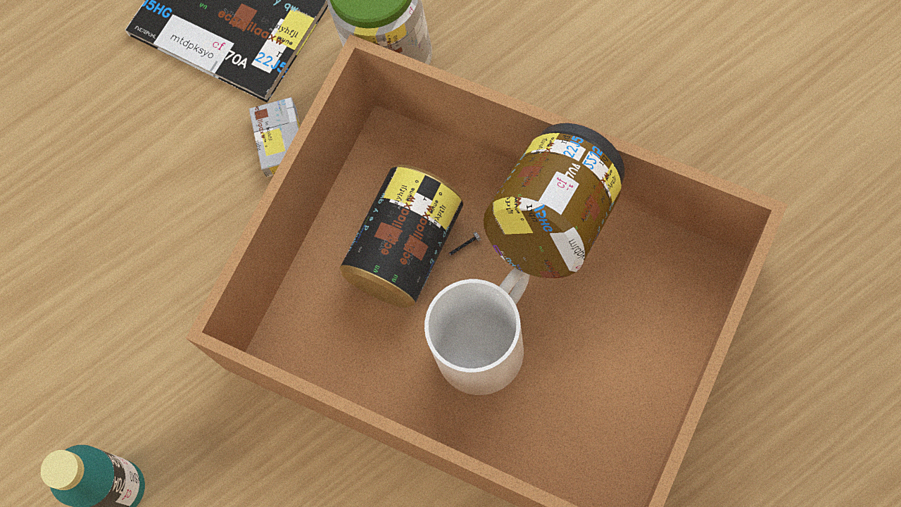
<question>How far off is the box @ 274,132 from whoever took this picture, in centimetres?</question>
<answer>~110.6 cm</answer>
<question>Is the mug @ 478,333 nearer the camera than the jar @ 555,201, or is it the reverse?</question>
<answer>The jar</answer>
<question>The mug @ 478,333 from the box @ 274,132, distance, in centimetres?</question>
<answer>~27.6 cm</answer>
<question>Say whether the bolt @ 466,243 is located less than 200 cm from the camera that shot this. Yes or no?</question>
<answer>Yes</answer>
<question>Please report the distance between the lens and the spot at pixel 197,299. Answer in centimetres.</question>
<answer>~108.3 cm</answer>
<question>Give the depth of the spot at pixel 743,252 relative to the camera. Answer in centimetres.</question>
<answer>~104.7 cm</answer>
